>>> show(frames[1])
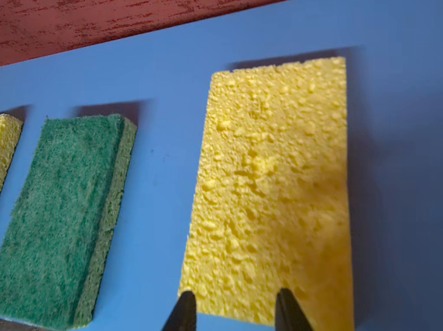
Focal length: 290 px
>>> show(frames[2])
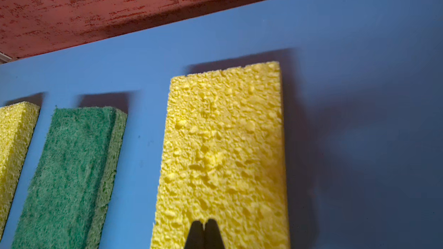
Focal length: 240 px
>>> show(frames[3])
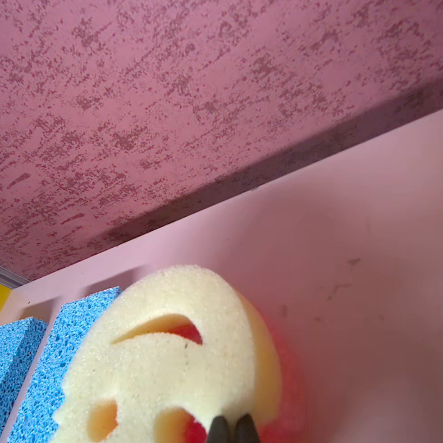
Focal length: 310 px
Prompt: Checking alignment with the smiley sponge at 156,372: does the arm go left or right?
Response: left

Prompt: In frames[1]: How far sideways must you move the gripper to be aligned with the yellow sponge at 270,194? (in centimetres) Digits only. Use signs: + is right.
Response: 2.0

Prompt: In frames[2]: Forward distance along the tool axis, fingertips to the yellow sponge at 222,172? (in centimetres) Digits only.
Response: 4.0

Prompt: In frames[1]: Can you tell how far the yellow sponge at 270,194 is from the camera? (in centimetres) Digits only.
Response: 13.7

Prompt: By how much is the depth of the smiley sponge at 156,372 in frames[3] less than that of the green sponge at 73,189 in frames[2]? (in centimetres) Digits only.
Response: 6.1

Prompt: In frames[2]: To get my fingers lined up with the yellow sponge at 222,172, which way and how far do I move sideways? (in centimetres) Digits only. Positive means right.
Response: 1.4

